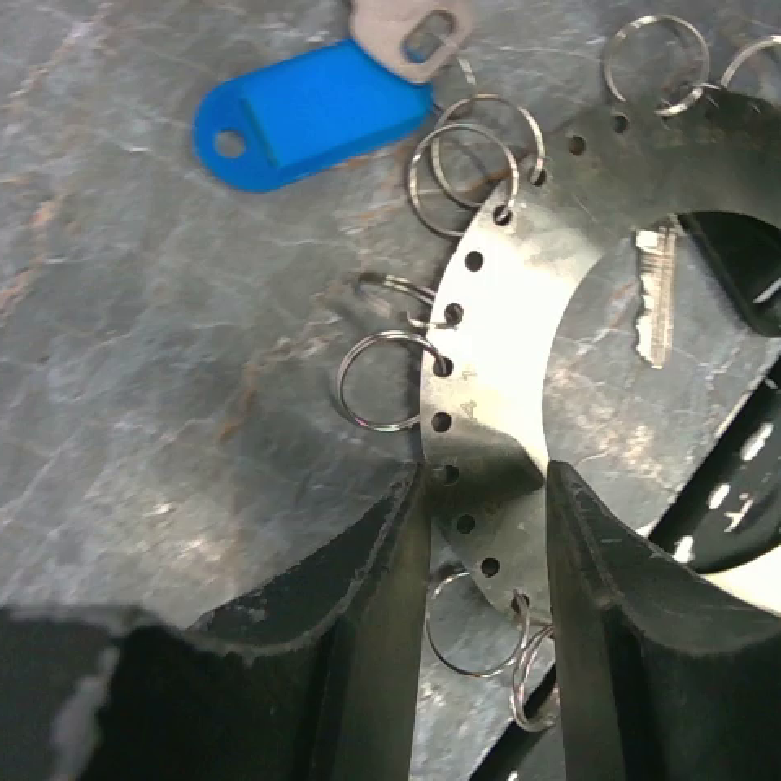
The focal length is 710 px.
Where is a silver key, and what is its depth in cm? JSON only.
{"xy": [654, 243], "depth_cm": 16.4}
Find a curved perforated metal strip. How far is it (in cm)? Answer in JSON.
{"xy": [640, 170], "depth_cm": 15.7}
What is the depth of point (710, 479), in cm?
17.3
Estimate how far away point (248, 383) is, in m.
0.142
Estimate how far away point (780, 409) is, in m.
0.176
